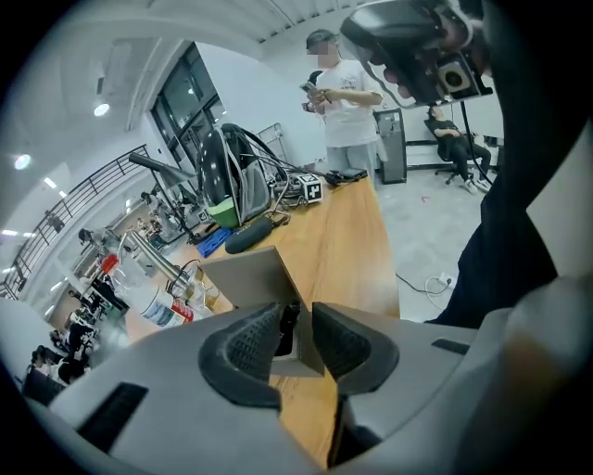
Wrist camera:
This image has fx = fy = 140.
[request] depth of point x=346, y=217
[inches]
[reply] 14.2 in.
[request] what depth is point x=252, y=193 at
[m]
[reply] Roughly 0.499 m.
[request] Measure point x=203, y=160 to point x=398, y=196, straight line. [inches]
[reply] approx 83.9 in
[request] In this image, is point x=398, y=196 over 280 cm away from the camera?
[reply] no
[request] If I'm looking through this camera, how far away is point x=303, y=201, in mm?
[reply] Looks like 476 mm.
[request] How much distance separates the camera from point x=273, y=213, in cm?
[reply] About 52.9 cm.
